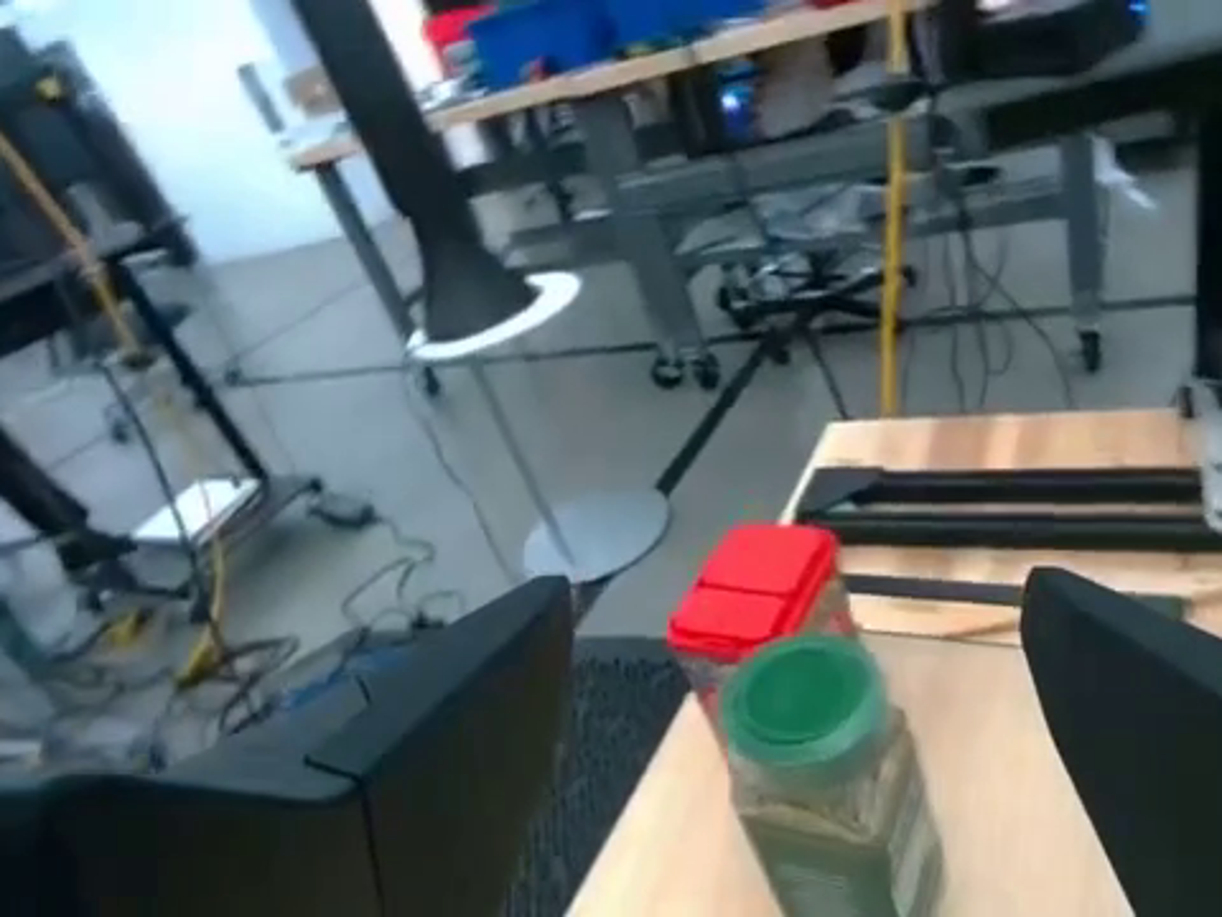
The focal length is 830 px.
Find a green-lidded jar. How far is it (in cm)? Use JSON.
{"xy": [833, 803], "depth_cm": 21.0}
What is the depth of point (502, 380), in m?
3.319
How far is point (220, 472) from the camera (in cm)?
302.6
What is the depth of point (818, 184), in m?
2.238
